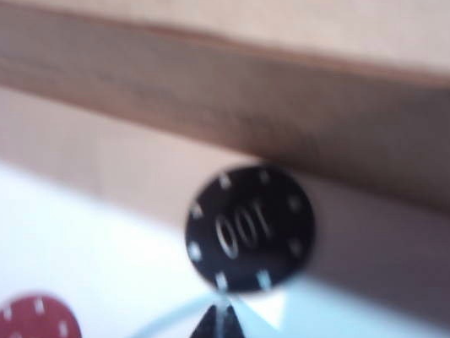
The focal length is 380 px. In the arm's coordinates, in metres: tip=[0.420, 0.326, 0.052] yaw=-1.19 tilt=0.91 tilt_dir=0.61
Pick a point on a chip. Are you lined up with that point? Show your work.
Chip: at (250, 227)
Where the gripper would land if lowered straight down: (235, 305)
Error right in the image ≈ 0.004 m
Error up in the image ≈ 0.021 m
Image right, in the arm's axes = (cos(yaw), sin(yaw)) = (cos(-1.19), sin(-1.19)) = (0.372, -0.928)
Image up, in the arm's axes = (-sin(yaw), cos(yaw)) = (0.928, 0.372)
Move = error right * image right + error up * image up = 0.004 * (0.372, -0.928) + 0.021 * (0.928, 0.372) = (0.021, 0.004) m
New position = tip + move = (0.420, 0.326) + (0.021, 0.004) = (0.441, 0.330) m
Length of the move = sqrt(0.021^2 + 0.004^2) = 0.021 m
Lined up (within 0.02 m)? 0.021 >= 0.02, so no
